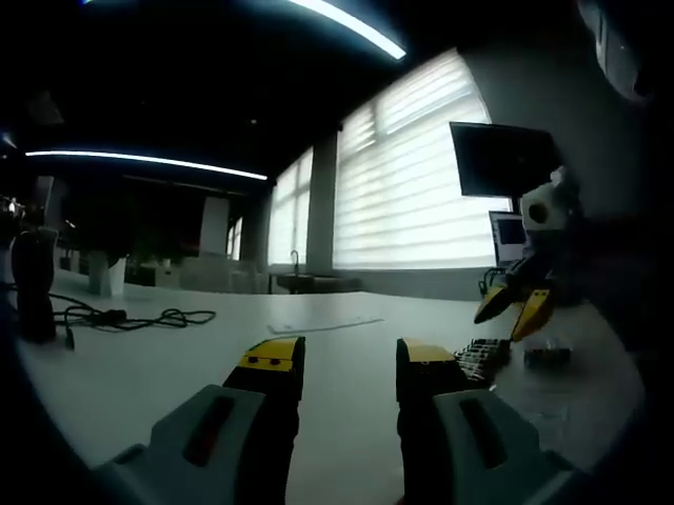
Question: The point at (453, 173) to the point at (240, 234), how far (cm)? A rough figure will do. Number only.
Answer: 527

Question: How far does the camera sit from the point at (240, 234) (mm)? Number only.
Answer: 5357

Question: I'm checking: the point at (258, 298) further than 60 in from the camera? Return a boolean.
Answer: False

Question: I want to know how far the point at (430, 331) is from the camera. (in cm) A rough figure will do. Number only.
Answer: 43

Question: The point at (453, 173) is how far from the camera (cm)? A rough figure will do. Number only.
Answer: 133

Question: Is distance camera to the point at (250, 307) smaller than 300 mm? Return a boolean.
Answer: False

